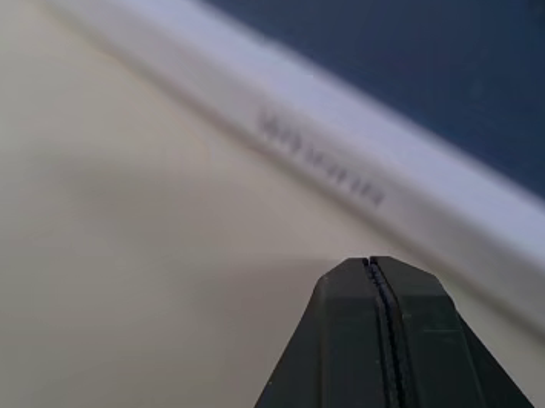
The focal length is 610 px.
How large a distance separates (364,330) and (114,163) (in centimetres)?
7.4

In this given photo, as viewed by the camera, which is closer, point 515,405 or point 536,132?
point 515,405

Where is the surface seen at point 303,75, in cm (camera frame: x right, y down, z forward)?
(0.5, -2.1, 9.8)

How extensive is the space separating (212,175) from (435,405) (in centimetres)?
7.6

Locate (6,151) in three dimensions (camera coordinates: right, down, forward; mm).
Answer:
(-54, -11, 126)

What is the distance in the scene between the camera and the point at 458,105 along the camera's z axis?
94 mm

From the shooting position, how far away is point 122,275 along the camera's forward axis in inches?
4.50

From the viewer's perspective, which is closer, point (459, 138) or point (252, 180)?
point (459, 138)

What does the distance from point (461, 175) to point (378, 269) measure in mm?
19

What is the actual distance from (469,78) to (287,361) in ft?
0.180

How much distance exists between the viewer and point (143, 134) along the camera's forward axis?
128 mm

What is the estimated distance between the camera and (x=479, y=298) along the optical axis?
0.344 feet

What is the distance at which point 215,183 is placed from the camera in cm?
12.4

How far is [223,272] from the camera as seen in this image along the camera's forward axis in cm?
11.5

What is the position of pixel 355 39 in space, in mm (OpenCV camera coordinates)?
(14, -27, 101)

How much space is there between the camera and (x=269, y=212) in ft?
0.398

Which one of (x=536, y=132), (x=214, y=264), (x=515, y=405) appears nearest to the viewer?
(x=515, y=405)

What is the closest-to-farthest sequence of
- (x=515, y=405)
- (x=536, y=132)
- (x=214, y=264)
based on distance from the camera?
(x=515, y=405)
(x=536, y=132)
(x=214, y=264)

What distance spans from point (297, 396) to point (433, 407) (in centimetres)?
1.5

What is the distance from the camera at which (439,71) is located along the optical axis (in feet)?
0.318

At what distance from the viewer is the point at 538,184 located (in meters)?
0.087

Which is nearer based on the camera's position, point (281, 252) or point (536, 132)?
point (536, 132)

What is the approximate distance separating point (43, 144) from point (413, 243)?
7.7 centimetres
